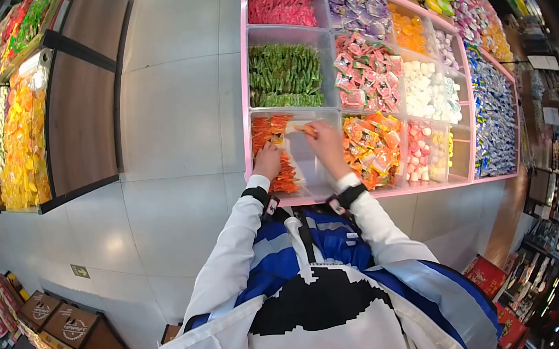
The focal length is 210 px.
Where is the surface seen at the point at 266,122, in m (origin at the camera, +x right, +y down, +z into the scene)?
(-0.038, -0.158, 0.626)

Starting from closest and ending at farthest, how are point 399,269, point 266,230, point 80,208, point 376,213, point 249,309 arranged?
point 249,309 → point 399,269 → point 376,213 → point 266,230 → point 80,208

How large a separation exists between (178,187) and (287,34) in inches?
45.24

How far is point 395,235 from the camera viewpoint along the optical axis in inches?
14.40

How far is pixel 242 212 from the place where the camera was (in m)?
0.43

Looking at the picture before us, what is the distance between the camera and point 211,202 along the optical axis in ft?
4.55

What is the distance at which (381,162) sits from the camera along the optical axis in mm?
600

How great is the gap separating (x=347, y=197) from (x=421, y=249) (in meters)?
0.20

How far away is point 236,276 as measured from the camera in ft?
1.01

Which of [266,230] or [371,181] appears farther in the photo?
[371,181]

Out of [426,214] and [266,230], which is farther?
[426,214]

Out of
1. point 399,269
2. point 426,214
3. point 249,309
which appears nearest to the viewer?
point 249,309

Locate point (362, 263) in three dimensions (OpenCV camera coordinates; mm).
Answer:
(177, 187, 397)

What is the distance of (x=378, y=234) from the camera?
0.38 meters

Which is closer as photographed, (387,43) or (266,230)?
(266,230)

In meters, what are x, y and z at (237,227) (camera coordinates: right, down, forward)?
(-0.081, 0.104, 0.402)

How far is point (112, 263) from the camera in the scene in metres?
1.25

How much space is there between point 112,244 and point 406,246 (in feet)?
6.19

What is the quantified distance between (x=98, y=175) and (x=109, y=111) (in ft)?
1.34

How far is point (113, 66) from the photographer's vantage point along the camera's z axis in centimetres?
92.1

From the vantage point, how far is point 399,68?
55.7 centimetres

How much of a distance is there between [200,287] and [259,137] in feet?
1.48

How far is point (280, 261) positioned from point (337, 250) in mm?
120
